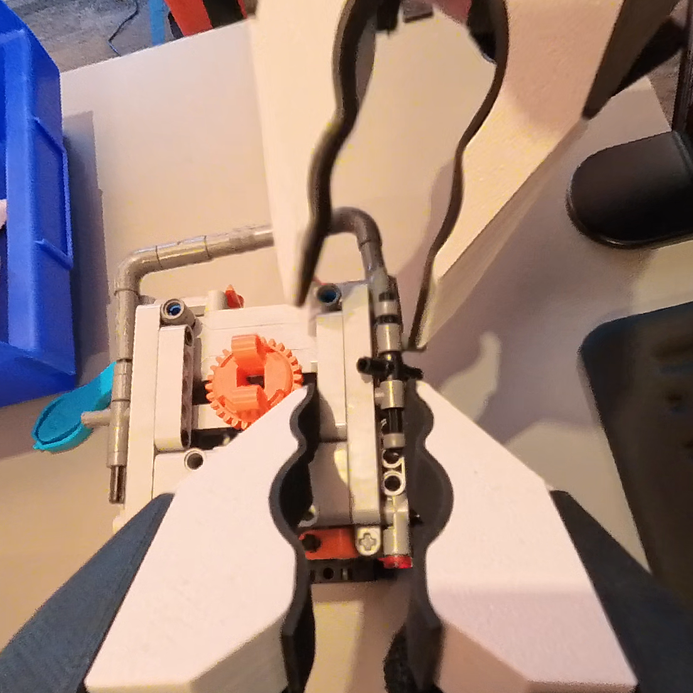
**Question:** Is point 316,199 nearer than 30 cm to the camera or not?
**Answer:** Yes

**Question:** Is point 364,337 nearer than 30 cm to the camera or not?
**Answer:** Yes

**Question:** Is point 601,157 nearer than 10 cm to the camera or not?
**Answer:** No

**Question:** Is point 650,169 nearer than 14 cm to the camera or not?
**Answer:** No

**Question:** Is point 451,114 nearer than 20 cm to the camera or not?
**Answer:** No

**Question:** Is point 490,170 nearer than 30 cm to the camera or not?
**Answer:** Yes

